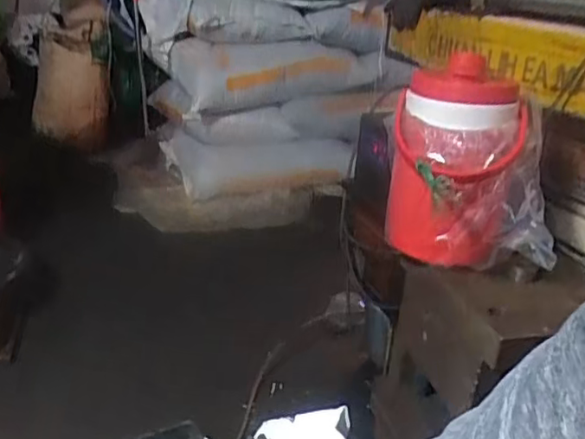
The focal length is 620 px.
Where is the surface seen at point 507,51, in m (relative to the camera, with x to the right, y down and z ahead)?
(0.255, -0.199, 0.738)

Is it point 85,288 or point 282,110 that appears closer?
point 85,288

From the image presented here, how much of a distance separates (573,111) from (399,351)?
315 mm

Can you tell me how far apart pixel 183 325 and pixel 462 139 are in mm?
1290

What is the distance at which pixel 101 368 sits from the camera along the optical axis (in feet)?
5.468

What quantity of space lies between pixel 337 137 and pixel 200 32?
776 millimetres

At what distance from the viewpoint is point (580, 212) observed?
68.4 cm

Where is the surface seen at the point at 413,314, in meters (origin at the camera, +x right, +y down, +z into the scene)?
(0.131, 0.104, 0.677)

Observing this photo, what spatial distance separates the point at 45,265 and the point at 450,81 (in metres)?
1.207

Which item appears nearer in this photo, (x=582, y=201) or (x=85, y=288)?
(x=582, y=201)

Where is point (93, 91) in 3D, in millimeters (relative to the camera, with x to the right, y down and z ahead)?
(-863, -558, 2706)

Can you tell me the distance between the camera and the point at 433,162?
0.614 m

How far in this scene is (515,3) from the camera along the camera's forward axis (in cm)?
74.9

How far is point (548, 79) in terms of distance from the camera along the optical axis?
677 millimetres

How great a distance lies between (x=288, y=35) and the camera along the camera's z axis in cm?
240.5

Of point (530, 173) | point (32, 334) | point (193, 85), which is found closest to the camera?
point (530, 173)

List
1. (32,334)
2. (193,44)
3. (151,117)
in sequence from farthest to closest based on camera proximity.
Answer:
(151,117), (193,44), (32,334)

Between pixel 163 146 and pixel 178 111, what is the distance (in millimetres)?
185

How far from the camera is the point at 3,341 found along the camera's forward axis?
60.79 inches

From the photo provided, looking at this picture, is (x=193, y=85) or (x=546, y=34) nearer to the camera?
(x=546, y=34)

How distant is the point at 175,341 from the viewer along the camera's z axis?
1.731 m

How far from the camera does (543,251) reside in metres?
0.596

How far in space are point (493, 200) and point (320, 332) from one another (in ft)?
3.070
